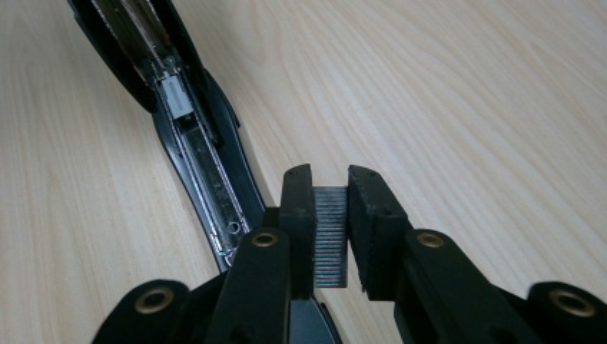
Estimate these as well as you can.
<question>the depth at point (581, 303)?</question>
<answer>2.1 in.</answer>
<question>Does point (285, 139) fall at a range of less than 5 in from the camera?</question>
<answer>Nope.</answer>
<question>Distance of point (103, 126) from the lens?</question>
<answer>8.9 in.</answer>
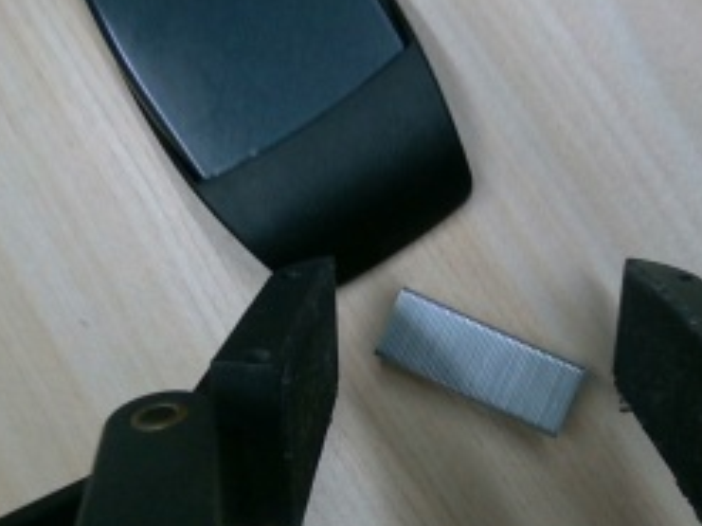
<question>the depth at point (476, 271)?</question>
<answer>4.5 in.</answer>
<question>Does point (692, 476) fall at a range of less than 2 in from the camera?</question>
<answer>Nope.</answer>
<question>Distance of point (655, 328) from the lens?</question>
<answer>3.1 in.</answer>
